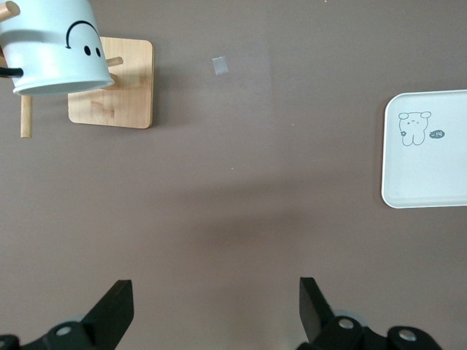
[request] Right or left — which way should the gripper go to line up with the wooden peg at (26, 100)?
[reply] left
[request] Vertical direction only, in the image: which way is the wooden peg from the mug, up or down?
[reply] down
[request] Would the mug need to move right or left in this photo to end up aligned with the gripper?
[reply] right
